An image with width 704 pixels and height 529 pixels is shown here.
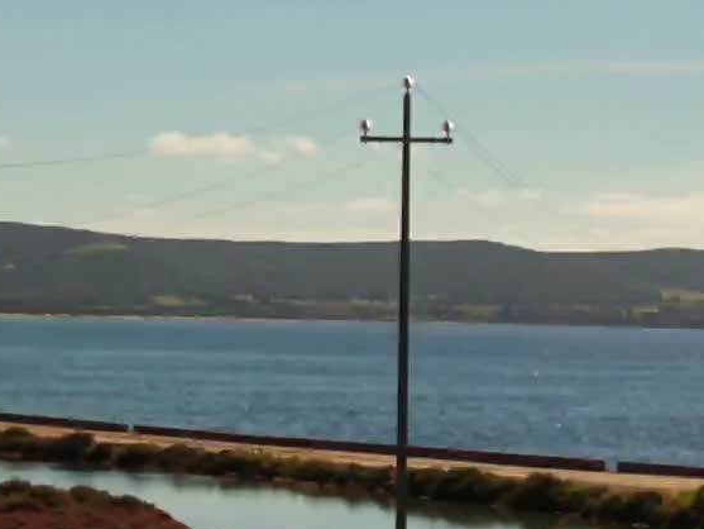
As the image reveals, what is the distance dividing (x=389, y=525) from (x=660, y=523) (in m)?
12.1

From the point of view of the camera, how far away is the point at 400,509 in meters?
33.5

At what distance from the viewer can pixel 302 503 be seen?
260 feet

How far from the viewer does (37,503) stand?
68464mm

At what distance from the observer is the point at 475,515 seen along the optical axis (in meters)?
76.1

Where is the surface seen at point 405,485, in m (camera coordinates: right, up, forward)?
(1.11, -4.65, 32.90)

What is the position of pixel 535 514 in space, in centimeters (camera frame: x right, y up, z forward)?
(884, -1214, 7655)

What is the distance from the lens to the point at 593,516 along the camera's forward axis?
74.3m

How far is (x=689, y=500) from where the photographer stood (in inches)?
2817

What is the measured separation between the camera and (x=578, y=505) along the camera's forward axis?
249 feet

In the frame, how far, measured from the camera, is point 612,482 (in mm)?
81529

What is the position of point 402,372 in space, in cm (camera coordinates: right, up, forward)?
(101, -219, 3166)

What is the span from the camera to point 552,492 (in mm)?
77630
